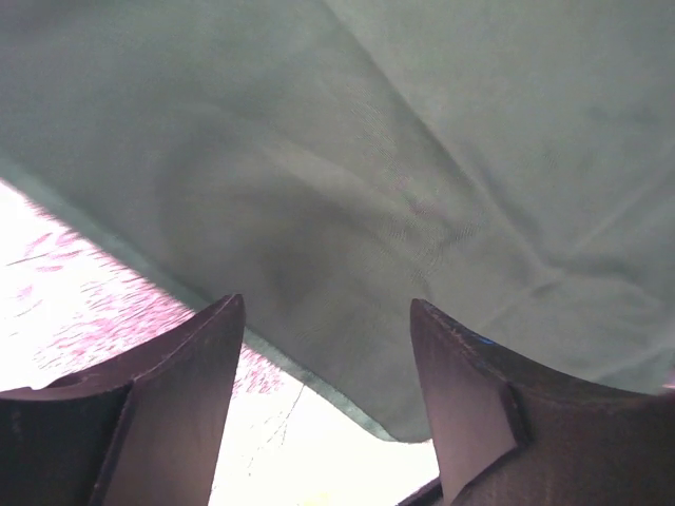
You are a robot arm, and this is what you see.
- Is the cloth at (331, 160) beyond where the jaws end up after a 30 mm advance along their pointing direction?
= Yep.
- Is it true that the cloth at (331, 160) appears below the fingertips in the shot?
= Nope.
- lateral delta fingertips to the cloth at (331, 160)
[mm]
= 2 right
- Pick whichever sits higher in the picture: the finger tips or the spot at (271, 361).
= The finger tips.
